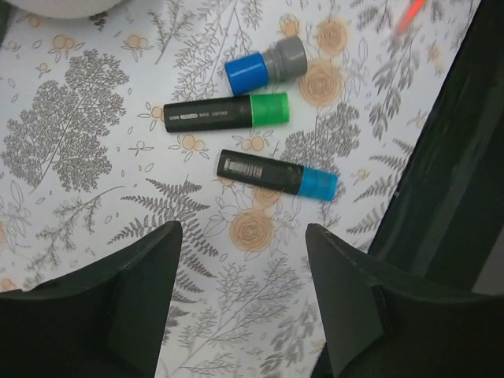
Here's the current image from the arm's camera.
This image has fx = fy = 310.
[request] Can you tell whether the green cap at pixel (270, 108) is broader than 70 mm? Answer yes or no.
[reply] No
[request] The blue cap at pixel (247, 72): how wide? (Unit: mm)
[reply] 31 mm
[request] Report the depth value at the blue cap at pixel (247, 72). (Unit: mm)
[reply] 244 mm
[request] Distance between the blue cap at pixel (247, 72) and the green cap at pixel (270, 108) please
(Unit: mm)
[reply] 34 mm
